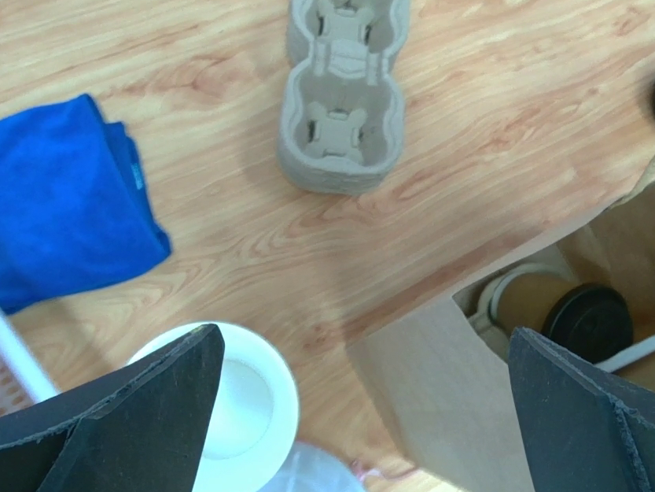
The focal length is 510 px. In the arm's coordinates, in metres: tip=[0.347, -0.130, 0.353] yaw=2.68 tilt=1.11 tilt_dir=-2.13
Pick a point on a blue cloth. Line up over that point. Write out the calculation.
Blue cloth: pixel (40, 211)
Spot straight below the gripper: (299, 373)
Error right in the picture: about -0.224 m
Error up in the picture: about 0.130 m
Picture right, in the arm's axes = (cos(yaw), sin(yaw)) = (cos(2.68), sin(2.68)) = (-0.895, 0.445)
Picture up, in the arm's axes = (-sin(yaw), cos(yaw)) = (-0.445, -0.895)
Move = error right * picture right + error up * picture up = -0.224 * (-0.895, 0.445) + 0.130 * (-0.445, -0.895) = (0.143, -0.216) m
New position = tip + move = (0.347, -0.130) + (0.143, -0.216) = (0.490, -0.346) m
Distance to move = sqrt(0.143^2 + (-0.216)^2) = 0.259 m
Lined up to begin with (within 0.02 m)? 0.259 >= 0.02, so no
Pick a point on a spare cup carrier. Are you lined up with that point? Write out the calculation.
Spare cup carrier: pixel (344, 87)
Spot straight below the gripper: (299, 373)
Error right in the picture: about 0.026 m
Error up in the picture: about 0.249 m
Picture right, in the arm's axes = (cos(yaw), sin(yaw)) = (cos(2.68), sin(2.68)) = (-0.895, 0.445)
Picture up, in the arm's axes = (-sin(yaw), cos(yaw)) = (-0.445, -0.895)
Move = error right * picture right + error up * picture up = 0.026 * (-0.895, 0.445) + 0.249 * (-0.445, -0.895) = (-0.134, -0.211) m
New position = tip + move = (0.347, -0.130) + (-0.134, -0.211) = (0.213, -0.341) m
Distance to move = sqrt((-0.134)^2 + (-0.211)^2) = 0.250 m
Lined up (within 0.02 m)? 0.250 >= 0.02, so no
